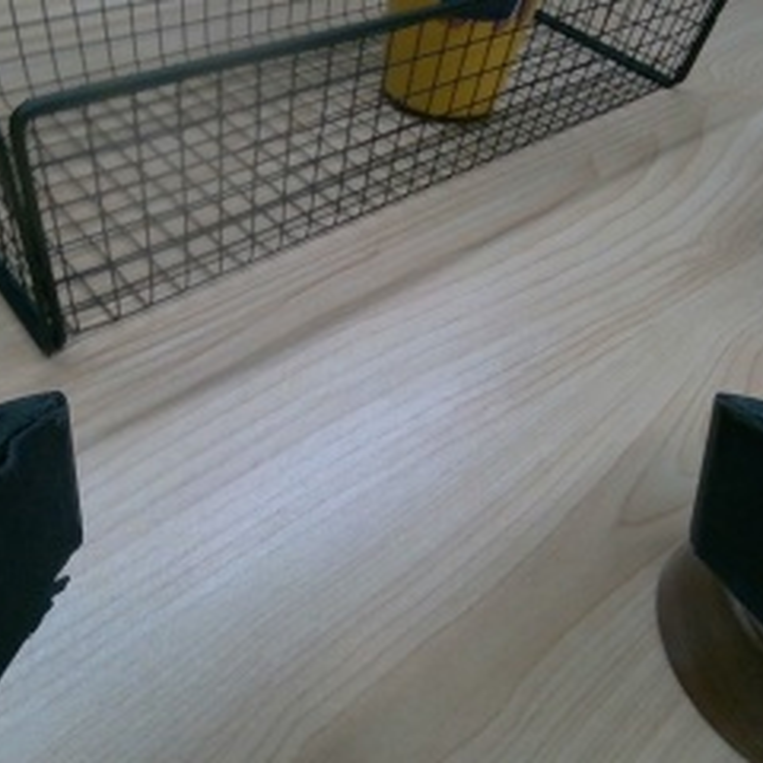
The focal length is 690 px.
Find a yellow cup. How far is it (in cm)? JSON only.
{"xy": [449, 55], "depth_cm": 30.1}
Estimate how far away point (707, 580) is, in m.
0.163
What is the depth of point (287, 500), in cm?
19.0
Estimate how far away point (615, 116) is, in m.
0.355
